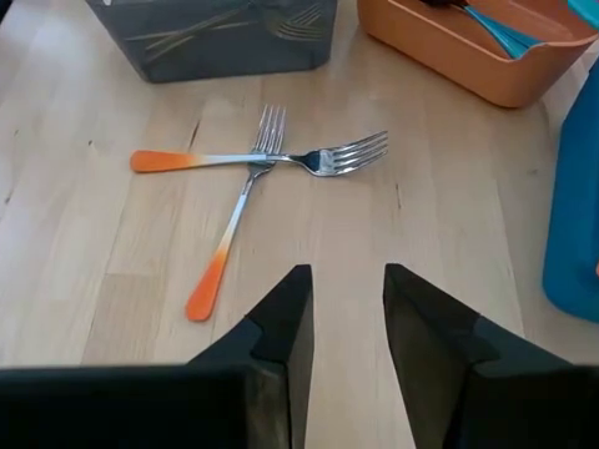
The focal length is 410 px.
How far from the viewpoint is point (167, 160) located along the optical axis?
325mm

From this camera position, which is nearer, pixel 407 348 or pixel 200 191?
pixel 407 348

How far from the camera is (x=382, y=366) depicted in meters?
0.248

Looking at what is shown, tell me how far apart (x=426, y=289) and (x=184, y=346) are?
21.1 centimetres

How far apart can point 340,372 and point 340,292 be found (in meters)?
0.051

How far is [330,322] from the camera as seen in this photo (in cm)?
26.2

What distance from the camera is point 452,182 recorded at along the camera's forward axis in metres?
0.303

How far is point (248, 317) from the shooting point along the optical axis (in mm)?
76

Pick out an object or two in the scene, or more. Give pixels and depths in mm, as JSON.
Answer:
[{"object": "blue tray", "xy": [583, 237], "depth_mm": 218}]

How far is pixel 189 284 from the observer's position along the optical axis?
0.279 metres

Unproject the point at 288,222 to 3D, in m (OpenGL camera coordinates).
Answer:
(-0.007, 0.001, -0.296)

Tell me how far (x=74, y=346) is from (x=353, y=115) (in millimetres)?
266

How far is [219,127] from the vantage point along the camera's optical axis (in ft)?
1.116

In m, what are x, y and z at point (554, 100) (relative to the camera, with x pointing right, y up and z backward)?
(0.213, 0.103, -0.332)

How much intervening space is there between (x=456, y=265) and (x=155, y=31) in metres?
0.289

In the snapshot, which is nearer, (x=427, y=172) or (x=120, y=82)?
(x=427, y=172)

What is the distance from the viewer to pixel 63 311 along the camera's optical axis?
0.905 feet
